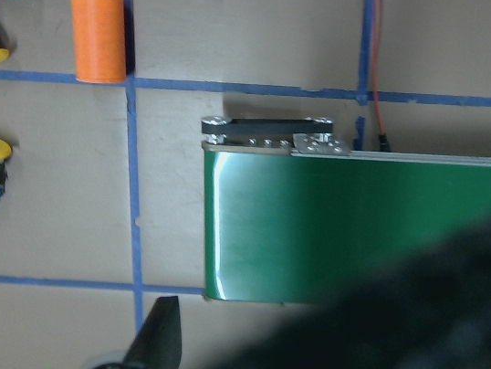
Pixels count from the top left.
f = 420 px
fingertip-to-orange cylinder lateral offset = Left 174 mm.
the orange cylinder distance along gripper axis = 243 mm.
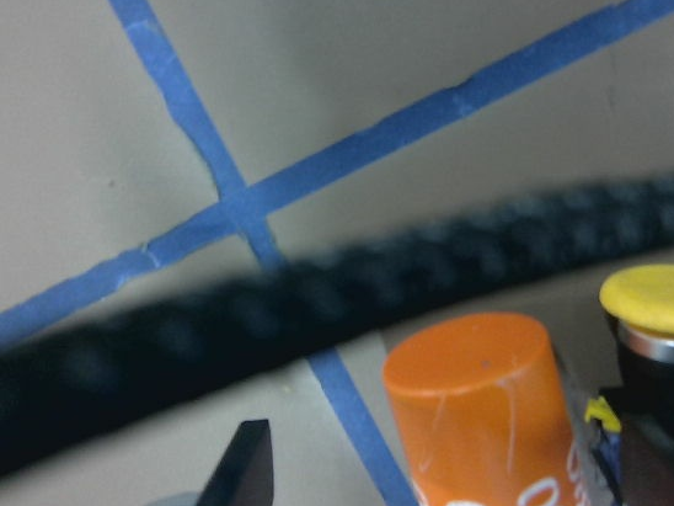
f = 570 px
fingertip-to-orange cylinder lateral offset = Right 6 mm.
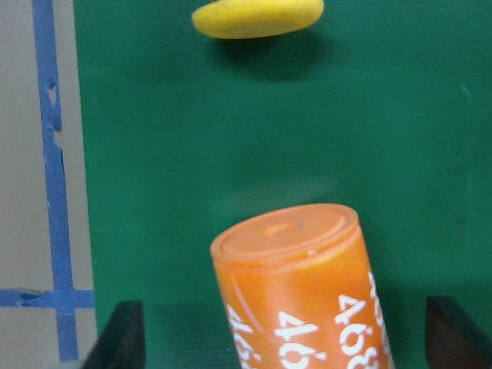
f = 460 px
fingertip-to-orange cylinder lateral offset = Right 1 mm.
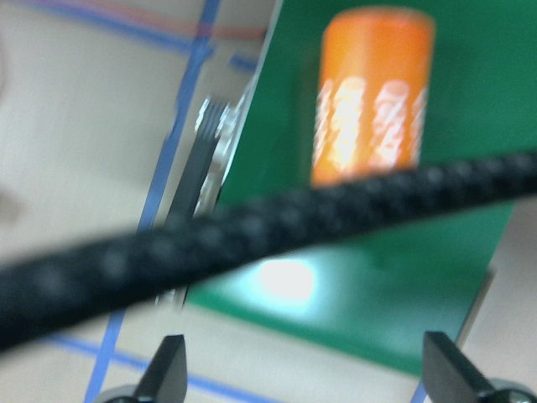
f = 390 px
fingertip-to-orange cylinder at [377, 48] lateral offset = Right 35 mm.
